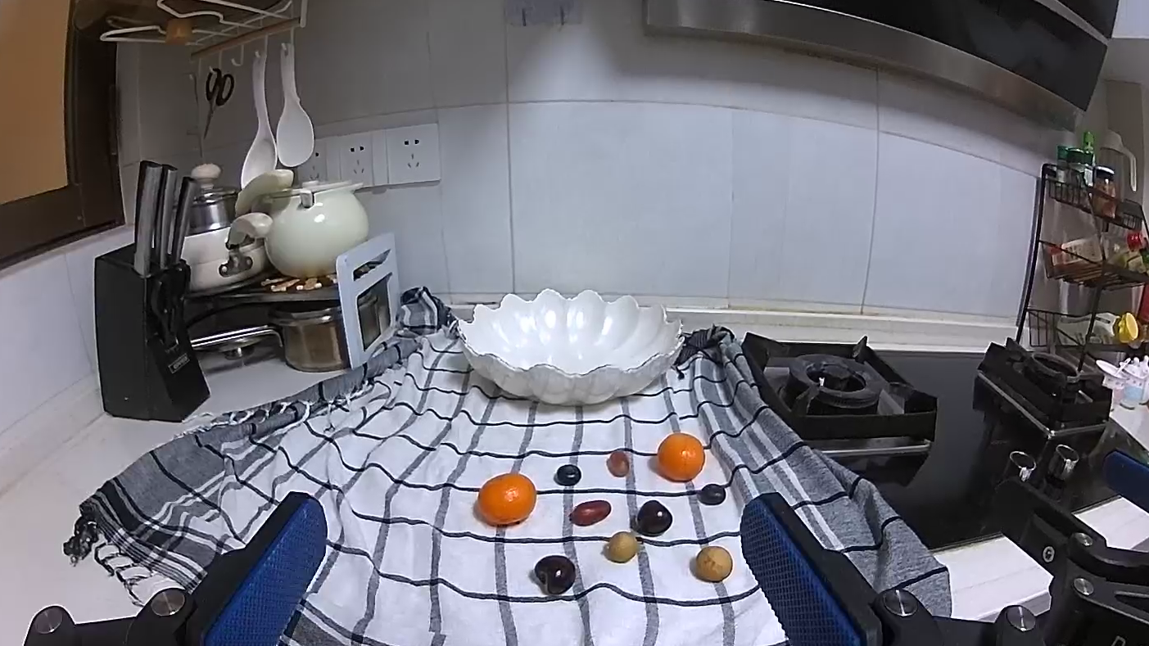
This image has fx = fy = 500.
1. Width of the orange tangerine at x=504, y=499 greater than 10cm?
No.
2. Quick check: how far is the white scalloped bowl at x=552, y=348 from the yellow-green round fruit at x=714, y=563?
43.3cm.
